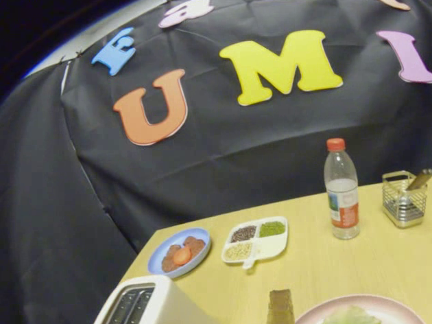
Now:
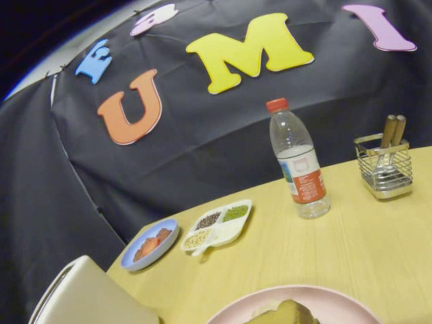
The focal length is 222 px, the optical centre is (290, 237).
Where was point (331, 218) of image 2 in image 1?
[362, 240]
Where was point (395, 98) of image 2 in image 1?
[407, 128]
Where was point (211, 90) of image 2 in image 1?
[241, 101]
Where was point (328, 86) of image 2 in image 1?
[352, 112]
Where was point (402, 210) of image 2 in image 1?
[415, 236]
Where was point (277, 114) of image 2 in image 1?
[335, 153]
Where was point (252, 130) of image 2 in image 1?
[279, 146]
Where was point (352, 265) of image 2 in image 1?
[386, 279]
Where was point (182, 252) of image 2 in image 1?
[221, 263]
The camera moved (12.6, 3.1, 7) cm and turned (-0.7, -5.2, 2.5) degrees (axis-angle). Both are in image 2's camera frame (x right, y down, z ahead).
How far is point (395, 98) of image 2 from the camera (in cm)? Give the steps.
In image 1: (407, 128)
Lens distortion: too large to triangulate
Depth by eye: about 51.7 cm
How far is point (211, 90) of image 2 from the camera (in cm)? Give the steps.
In image 1: (241, 101)
Lens distortion: too large to triangulate
Depth by eye: about 52.9 cm
